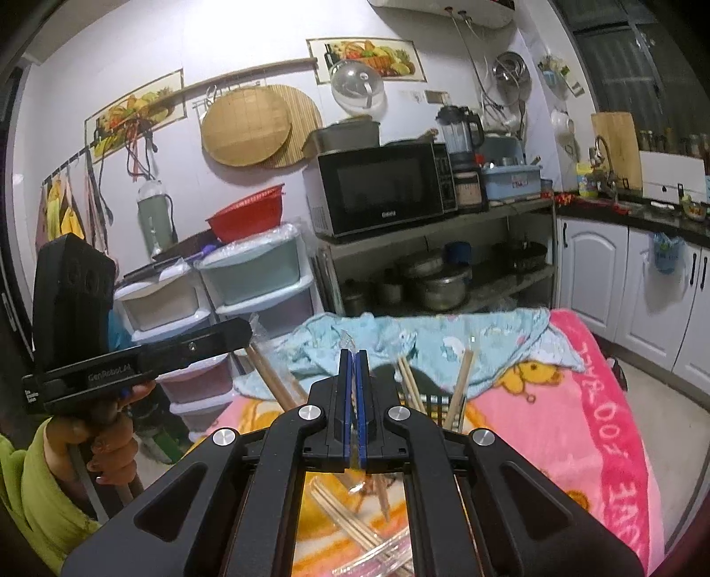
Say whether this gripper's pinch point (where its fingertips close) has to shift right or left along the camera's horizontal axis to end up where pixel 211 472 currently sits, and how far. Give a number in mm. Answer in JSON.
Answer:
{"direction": "left", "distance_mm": 37}

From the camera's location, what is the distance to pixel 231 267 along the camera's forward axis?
0.75 meters

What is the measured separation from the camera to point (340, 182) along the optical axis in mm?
759

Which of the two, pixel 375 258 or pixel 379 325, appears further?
pixel 375 258

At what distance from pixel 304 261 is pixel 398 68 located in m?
1.10

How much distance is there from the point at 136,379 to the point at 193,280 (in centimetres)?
78.1

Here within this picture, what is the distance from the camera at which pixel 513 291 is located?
1.06 metres

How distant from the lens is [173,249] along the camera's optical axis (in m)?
0.77

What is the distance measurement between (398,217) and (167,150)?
3.285 ft

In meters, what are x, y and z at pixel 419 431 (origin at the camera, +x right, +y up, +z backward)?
(0.020, -0.041, -0.071)

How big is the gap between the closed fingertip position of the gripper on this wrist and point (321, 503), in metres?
0.30

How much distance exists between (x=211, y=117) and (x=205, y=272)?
0.67 metres

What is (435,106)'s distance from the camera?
3.679 feet

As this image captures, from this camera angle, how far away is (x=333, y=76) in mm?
946

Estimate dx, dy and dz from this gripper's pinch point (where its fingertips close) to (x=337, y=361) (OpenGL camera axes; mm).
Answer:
(-33, -116, -452)

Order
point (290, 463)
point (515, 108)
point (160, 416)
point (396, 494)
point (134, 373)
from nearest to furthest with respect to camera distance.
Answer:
point (290, 463), point (134, 373), point (396, 494), point (160, 416), point (515, 108)

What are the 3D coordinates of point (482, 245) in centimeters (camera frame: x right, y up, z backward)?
(73.0, 26.0, -139.3)

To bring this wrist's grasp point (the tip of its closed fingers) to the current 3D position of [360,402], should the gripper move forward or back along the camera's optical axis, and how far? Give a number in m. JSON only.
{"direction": "back", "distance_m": 0.041}

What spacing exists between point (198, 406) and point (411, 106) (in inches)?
63.81

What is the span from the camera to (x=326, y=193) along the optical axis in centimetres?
76.0

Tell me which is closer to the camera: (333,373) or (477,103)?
(333,373)

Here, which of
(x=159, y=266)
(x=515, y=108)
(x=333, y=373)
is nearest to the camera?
(x=333, y=373)

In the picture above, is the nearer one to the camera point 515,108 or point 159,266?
point 159,266

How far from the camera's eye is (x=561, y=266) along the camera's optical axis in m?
1.13

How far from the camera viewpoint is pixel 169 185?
2.935ft

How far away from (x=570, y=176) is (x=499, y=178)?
2.558 ft

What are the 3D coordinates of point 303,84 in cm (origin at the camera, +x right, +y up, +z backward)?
(-21.6, 91.0, -93.2)
